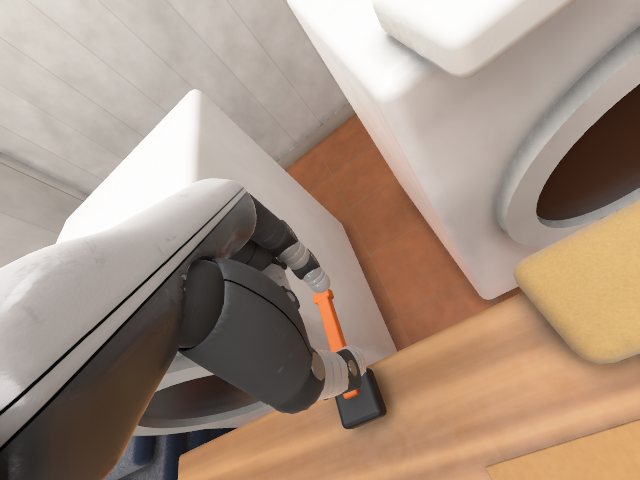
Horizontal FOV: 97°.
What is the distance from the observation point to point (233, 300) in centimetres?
9.9

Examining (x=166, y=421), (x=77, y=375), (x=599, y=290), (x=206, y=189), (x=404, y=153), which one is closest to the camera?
(x=77, y=375)

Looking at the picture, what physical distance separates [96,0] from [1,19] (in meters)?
0.367

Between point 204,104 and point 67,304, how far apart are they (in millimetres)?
850

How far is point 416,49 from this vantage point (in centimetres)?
27.9

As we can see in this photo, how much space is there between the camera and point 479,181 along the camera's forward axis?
0.462 meters

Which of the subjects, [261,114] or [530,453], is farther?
[261,114]

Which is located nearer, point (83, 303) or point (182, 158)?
point (83, 303)

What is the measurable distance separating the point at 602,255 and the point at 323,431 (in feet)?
1.069

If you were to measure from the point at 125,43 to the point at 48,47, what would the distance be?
0.990ft

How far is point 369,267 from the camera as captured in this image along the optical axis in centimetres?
122.0

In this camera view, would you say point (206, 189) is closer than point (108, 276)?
No

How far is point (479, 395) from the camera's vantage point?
0.267 meters

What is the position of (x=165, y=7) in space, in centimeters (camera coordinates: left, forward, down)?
(66.0, 121.6, -99.3)

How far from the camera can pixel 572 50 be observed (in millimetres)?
332

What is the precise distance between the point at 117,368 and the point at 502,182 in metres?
0.557

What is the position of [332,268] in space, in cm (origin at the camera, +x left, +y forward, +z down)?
(-4.0, 90.2, 9.0)

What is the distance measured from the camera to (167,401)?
675 millimetres

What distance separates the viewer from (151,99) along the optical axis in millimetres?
1452

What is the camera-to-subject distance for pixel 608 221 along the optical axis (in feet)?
0.797

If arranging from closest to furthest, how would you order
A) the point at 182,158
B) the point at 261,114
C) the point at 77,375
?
1. the point at 77,375
2. the point at 182,158
3. the point at 261,114

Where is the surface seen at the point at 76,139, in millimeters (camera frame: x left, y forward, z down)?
(1282, 1500, -529)
